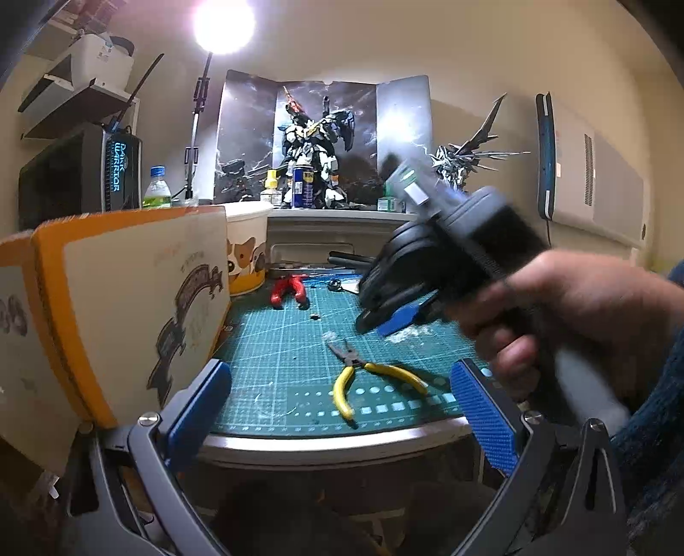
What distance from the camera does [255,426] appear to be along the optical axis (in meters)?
0.172

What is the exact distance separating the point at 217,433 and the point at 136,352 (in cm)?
9.7

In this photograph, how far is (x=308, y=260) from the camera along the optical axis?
2.040 ft

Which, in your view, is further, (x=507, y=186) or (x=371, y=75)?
(x=507, y=186)

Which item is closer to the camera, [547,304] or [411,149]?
[547,304]

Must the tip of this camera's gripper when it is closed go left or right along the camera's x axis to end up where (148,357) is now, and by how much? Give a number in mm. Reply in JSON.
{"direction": "left", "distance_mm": 106}

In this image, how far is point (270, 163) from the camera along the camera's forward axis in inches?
24.55

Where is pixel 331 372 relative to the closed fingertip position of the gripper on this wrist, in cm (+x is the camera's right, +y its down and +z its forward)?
(-0.9, 4.8, 11.5)

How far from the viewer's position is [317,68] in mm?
568

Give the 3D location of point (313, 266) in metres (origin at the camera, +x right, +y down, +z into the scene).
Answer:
(-0.062, -0.045, 0.590)

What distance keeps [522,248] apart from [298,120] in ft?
1.986

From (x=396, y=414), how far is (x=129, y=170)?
29.85 inches

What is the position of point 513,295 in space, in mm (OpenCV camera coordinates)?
(85, 4, 111)

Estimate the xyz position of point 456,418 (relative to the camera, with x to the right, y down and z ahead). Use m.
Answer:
(0.095, 0.109, 0.183)

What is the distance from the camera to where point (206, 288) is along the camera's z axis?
24.8 cm

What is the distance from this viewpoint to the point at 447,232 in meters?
0.120

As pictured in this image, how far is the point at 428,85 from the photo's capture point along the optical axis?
0.518 meters

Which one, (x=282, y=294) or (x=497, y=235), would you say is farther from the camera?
(x=282, y=294)

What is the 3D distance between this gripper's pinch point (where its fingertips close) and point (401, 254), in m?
0.062

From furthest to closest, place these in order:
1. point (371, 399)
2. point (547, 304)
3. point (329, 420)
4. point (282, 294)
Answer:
1. point (282, 294)
2. point (371, 399)
3. point (329, 420)
4. point (547, 304)

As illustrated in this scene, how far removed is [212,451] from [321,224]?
57.0 cm

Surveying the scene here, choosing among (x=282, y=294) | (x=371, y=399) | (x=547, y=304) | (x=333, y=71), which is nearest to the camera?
(x=547, y=304)

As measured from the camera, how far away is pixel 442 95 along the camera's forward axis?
625mm

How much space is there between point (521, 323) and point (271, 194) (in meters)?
0.523

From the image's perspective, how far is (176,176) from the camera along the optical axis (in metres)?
0.565

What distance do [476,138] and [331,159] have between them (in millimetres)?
316

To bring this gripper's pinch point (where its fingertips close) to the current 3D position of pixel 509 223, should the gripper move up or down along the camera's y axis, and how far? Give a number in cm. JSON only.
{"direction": "up", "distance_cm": 6.6}
